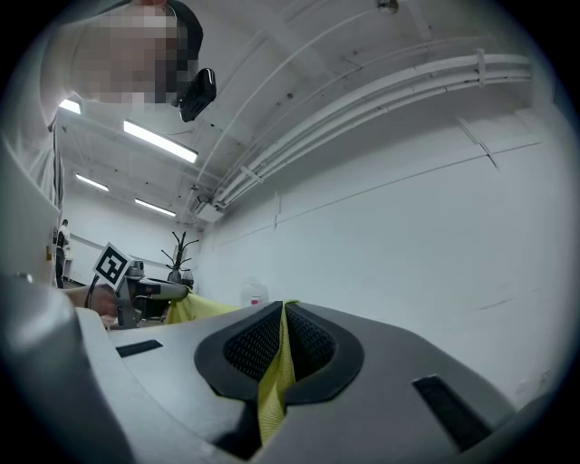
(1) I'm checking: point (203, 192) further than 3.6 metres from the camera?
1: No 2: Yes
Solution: 1
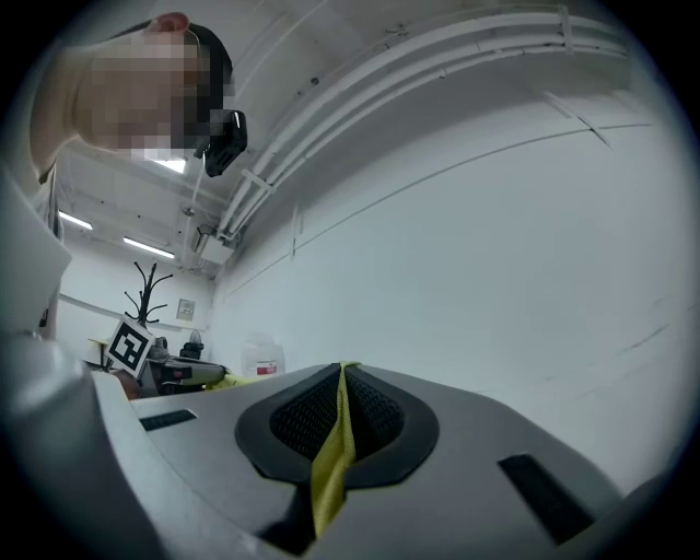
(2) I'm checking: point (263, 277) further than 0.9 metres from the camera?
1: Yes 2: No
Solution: 1
